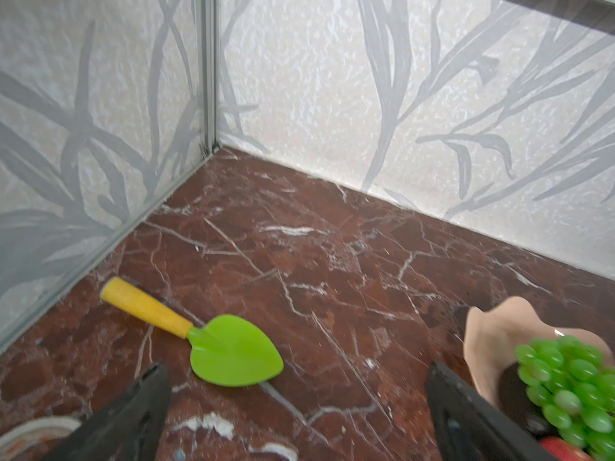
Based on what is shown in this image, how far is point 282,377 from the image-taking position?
29.0cm

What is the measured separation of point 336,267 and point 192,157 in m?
0.42

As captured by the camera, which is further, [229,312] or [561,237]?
[561,237]

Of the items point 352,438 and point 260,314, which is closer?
point 352,438

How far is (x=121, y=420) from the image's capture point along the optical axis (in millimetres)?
68

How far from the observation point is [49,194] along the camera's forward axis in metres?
0.30

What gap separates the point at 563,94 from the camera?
45.9cm

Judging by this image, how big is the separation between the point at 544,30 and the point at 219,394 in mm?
661

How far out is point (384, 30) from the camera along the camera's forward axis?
1.482ft

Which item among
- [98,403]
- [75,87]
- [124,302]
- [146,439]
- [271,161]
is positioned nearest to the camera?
[146,439]

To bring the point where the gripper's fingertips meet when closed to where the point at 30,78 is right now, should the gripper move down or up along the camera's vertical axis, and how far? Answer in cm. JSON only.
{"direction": "up", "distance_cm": 19.7}

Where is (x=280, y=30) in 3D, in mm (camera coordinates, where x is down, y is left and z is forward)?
(-349, 52, 478)

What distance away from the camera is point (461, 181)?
579 mm

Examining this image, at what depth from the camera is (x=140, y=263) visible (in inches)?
13.41

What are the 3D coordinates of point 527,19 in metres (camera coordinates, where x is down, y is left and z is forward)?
(-0.306, -0.340, 0.413)

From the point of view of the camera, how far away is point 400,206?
1.943ft

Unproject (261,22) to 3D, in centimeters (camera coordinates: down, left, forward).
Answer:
(-36.2, 8.7, 47.6)

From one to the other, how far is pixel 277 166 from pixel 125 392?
540mm

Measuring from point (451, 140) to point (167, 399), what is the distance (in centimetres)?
60.3

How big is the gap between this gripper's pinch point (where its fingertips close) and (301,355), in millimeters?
236

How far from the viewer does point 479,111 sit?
1.630ft

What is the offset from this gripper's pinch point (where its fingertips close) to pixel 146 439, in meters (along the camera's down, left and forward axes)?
(0.012, 0.047, -0.014)

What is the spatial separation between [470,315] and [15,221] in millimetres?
544

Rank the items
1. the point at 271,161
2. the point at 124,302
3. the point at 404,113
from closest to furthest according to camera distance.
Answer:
the point at 124,302, the point at 404,113, the point at 271,161

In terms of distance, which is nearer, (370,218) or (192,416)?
(192,416)

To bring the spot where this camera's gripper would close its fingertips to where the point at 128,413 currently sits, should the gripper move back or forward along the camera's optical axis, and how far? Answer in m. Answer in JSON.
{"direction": "back", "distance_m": 0.023}

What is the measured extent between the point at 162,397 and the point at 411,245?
489 mm
